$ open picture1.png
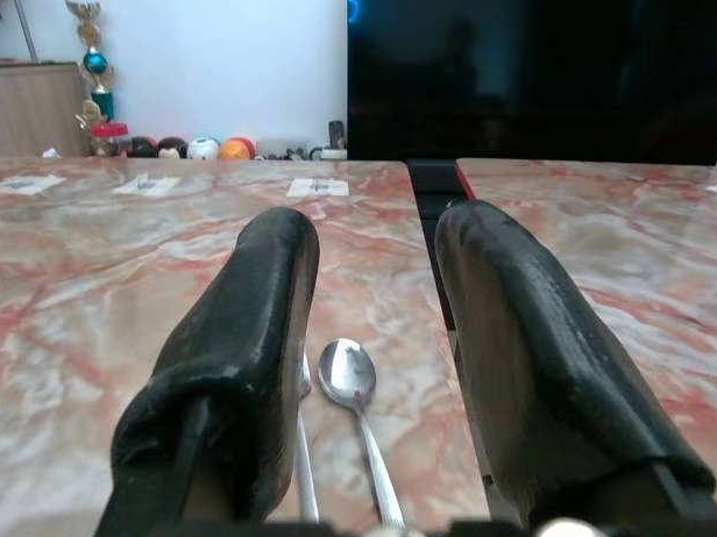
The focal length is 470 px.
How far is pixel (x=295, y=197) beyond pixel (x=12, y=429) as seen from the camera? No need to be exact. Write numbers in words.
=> Four hundred fifty-seven millimetres.
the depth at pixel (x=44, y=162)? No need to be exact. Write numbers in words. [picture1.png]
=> Nine hundred seventy-two millimetres.
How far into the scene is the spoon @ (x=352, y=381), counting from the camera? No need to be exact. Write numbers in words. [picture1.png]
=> Three hundred twenty-eight millimetres.
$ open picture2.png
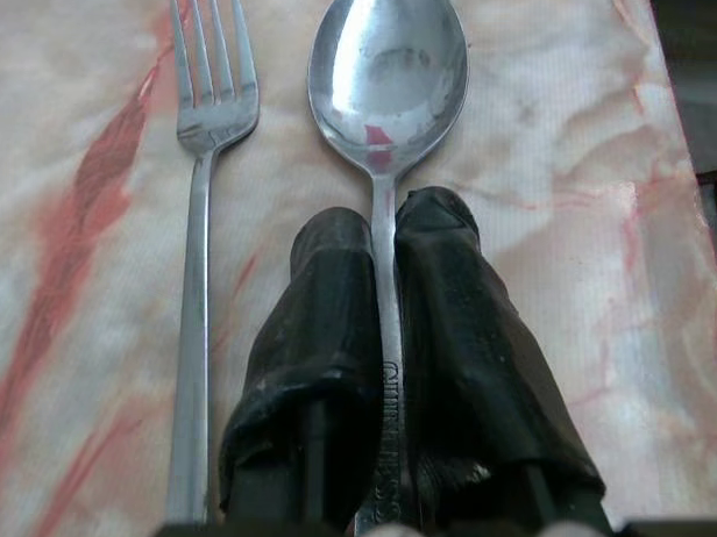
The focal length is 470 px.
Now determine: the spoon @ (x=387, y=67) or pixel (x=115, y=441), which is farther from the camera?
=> The spoon @ (x=387, y=67).
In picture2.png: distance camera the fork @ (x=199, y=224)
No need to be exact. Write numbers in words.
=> One hundred eleven millimetres.
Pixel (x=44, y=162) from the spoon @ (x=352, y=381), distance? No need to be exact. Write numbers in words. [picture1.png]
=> Nine hundred fifty-nine millimetres.
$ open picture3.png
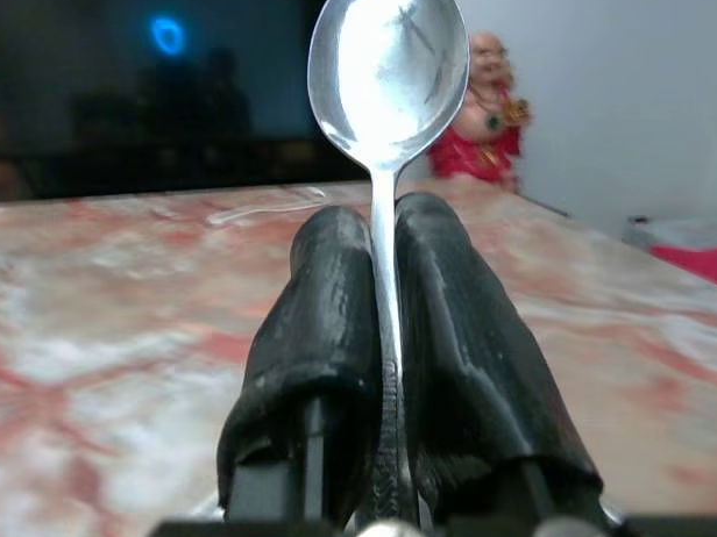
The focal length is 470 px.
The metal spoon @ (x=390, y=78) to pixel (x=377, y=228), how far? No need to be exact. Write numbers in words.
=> Forty-four millimetres.
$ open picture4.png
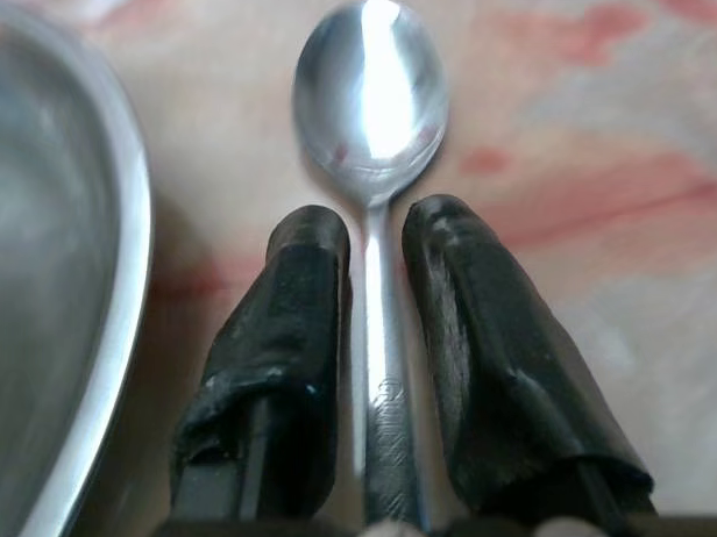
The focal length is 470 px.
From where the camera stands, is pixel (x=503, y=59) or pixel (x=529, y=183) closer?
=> Pixel (x=529, y=183).
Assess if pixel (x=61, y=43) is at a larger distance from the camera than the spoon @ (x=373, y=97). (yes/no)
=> No.
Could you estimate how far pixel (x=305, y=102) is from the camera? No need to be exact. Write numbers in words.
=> One hundred twenty-seven millimetres.
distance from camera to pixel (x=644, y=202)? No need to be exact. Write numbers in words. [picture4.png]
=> One hundred thirteen millimetres.
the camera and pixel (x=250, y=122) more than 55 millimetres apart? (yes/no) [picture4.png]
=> Yes.
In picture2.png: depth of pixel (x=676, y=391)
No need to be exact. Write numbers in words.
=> Eighty-six millimetres.
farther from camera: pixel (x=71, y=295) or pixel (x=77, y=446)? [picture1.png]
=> Pixel (x=71, y=295).
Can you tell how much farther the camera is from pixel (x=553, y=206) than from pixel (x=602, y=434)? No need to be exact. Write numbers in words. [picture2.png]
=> Twenty-three millimetres.
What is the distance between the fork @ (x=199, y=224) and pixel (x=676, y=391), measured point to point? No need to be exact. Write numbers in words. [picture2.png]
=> One hundred five millimetres.
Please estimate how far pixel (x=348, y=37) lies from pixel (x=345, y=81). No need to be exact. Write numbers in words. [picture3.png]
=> Eleven millimetres.
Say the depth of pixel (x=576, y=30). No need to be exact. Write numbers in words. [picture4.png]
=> One hundred fifty millimetres.
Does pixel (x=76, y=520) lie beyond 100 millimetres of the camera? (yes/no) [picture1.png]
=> Yes.
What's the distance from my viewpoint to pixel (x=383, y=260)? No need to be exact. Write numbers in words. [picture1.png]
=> Five hundred thirty-six millimetres.
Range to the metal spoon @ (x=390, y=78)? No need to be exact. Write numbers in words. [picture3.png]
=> One hundred eighteen millimetres.
